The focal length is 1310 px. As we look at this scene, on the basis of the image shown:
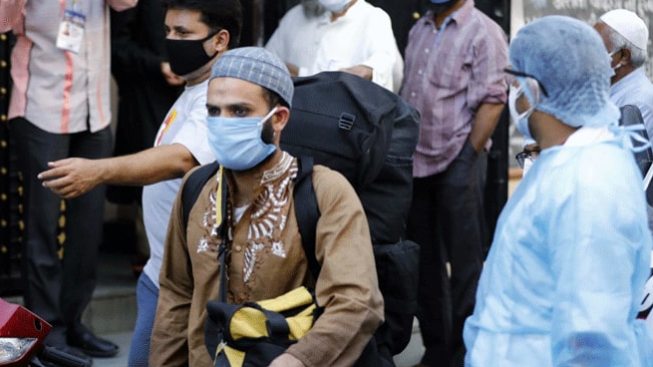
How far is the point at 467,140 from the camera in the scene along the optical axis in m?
6.31

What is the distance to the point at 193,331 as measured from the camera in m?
3.44

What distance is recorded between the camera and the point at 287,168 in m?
3.38

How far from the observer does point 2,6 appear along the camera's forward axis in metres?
5.70

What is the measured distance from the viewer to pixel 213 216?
3409 mm

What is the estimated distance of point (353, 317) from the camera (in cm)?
314

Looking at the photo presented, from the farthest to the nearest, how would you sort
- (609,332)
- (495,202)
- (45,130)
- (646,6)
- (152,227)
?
(646,6) > (495,202) > (45,130) > (152,227) > (609,332)

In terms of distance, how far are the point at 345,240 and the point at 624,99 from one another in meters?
2.20

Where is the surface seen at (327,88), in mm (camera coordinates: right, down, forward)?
(3, -270, 3703)

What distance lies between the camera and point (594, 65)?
282 centimetres

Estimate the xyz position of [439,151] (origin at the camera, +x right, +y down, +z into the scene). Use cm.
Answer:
(54, -15, 623)

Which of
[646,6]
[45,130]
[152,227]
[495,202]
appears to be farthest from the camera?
[646,6]

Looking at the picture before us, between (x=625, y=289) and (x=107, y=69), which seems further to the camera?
(x=107, y=69)

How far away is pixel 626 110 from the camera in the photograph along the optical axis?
12.9 feet

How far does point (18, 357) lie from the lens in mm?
3272

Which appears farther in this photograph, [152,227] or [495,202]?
[495,202]

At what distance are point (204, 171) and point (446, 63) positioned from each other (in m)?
2.89

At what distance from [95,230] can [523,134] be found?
3.32m

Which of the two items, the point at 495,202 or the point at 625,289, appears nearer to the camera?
the point at 625,289

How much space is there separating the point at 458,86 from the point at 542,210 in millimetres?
3511

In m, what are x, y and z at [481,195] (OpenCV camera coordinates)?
(0.76, 0.06, 6.48)

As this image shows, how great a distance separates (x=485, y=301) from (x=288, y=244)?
60cm

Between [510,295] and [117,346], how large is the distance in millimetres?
3694
